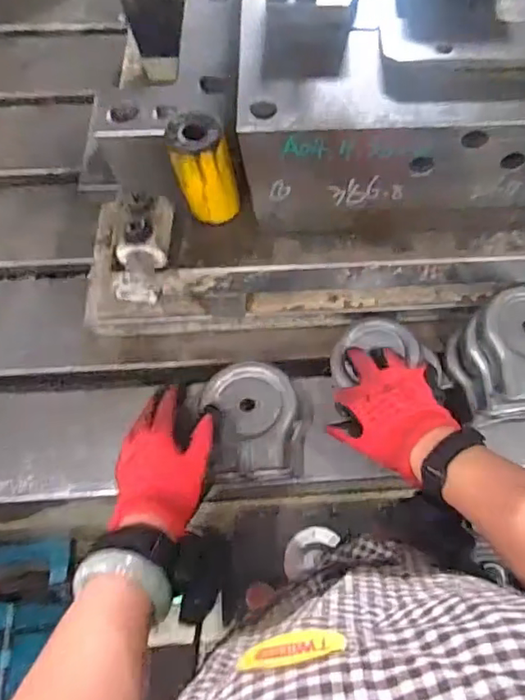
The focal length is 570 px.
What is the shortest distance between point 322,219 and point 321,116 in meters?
0.105

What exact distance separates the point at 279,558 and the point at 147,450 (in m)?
0.213

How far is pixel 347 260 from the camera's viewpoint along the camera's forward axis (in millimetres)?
552

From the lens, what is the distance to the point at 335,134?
44.6 centimetres

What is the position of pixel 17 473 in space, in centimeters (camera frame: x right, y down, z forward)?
(-23.7, 12.3, 63.1)

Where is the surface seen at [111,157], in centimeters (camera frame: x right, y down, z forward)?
(-14.1, -19.5, 59.4)

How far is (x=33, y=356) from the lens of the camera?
27.28 inches

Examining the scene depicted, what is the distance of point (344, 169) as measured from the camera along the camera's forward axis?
479 millimetres

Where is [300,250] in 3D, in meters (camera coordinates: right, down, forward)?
(0.044, -0.100, 0.553)

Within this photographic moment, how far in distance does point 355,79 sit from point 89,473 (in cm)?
46.3

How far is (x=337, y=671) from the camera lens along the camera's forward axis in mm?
232

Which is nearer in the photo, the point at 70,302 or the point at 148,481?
the point at 148,481

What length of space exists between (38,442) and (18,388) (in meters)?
0.069

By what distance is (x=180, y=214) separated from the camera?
583 mm

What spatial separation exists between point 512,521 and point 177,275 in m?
0.367

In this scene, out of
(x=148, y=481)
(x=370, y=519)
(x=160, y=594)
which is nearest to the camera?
(x=160, y=594)

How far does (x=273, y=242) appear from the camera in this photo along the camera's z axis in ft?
1.800

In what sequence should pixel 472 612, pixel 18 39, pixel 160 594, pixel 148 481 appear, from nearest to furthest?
pixel 472 612, pixel 160 594, pixel 148 481, pixel 18 39

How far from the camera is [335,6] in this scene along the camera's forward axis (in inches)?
18.50

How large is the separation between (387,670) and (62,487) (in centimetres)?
46.3

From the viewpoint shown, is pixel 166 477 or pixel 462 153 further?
pixel 166 477

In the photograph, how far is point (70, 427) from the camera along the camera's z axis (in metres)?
0.646
